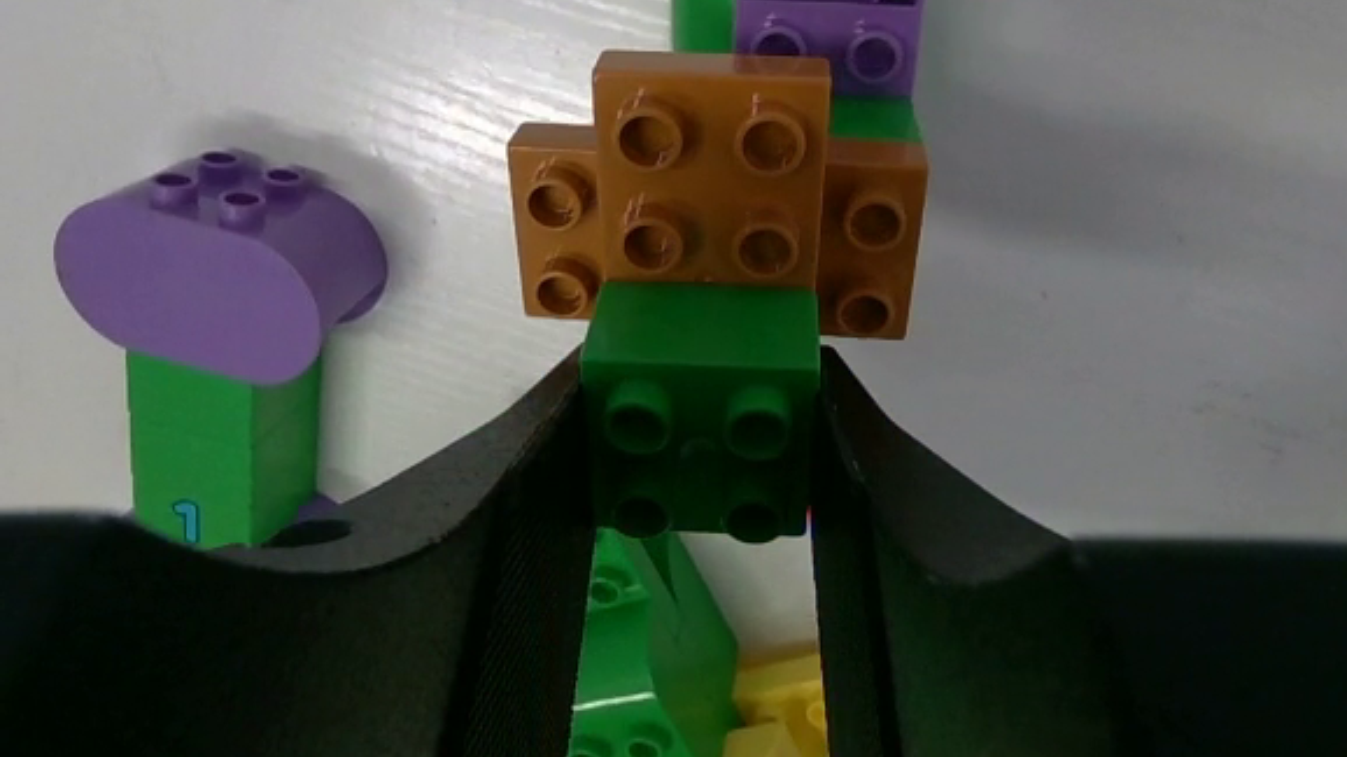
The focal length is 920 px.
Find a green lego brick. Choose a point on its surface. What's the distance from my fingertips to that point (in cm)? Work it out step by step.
Where the fingertips would meet: at (706, 359), depth ~ 14.9 cm
Green lego brick: at (695, 371), depth ~ 11.9 cm
Forward = object depth - fingertip depth = 11.9 - 14.9 = -3.0 cm
Right of the fingertips ~ 0.0 cm
Down from the fingertips ~ -0.2 cm
Total distance = sqrt(forward**2 + right**2 + down**2) = sqrt((-3.0)**2 + 0.0**2 + (-0.2)**2) = 3.0 cm
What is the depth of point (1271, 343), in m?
0.207
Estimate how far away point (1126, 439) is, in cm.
22.2
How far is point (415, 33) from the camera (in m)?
0.206
